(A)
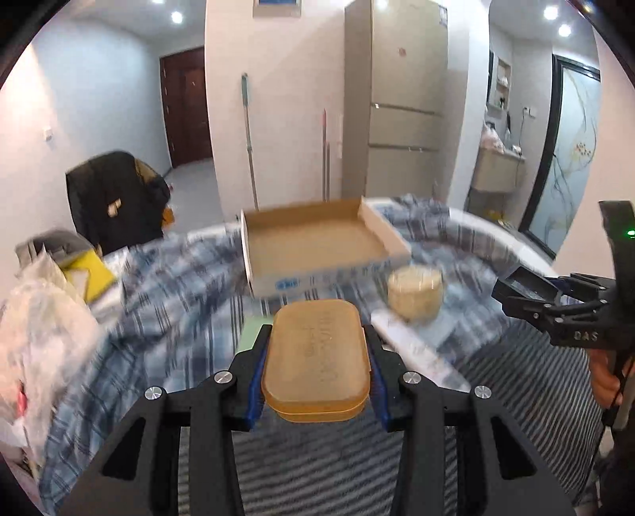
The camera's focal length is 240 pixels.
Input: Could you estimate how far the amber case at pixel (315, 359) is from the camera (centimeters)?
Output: roughly 8.9 cm
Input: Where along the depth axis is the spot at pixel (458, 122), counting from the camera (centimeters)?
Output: roughly 130.2 cm
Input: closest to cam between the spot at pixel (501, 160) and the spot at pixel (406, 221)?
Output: the spot at pixel (406, 221)
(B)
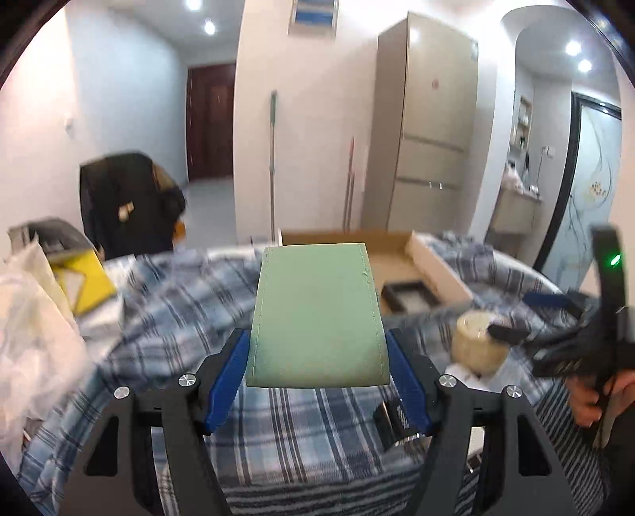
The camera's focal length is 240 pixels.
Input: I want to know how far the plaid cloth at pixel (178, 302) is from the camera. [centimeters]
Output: roughly 26.1 cm
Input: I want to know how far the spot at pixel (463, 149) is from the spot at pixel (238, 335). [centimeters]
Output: roughly 160.3 cm
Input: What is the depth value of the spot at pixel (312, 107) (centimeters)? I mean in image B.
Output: roughly 136.4 cm
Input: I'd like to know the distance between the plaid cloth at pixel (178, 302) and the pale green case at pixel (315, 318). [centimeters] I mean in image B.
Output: roughly 21.4 cm
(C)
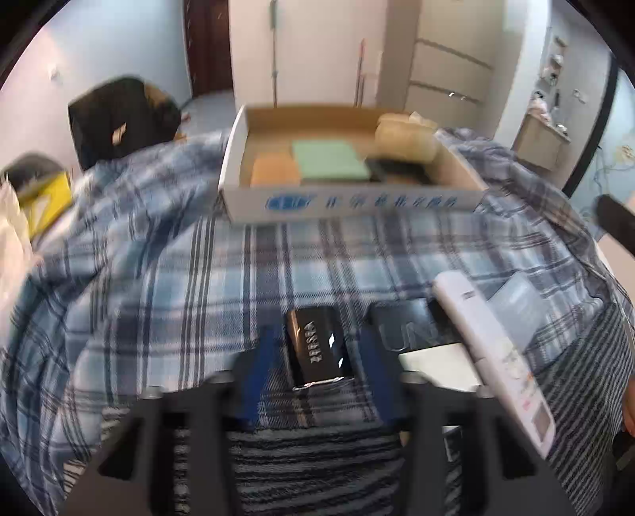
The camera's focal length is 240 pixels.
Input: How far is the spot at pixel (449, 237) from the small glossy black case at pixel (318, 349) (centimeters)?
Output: roughly 16.0 cm
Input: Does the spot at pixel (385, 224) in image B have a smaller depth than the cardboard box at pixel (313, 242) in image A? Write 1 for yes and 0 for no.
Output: 0
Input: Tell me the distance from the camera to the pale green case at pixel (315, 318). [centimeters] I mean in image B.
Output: roughly 12.9 cm
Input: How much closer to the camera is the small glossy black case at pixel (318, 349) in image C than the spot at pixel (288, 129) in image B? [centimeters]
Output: 131.9 cm
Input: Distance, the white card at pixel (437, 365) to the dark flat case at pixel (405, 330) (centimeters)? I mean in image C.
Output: roughly 2.8 cm
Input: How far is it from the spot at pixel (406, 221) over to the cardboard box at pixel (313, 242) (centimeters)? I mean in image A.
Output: roughly 19.7 cm
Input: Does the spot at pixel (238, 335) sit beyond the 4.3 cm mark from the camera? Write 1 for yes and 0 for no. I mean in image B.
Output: 1
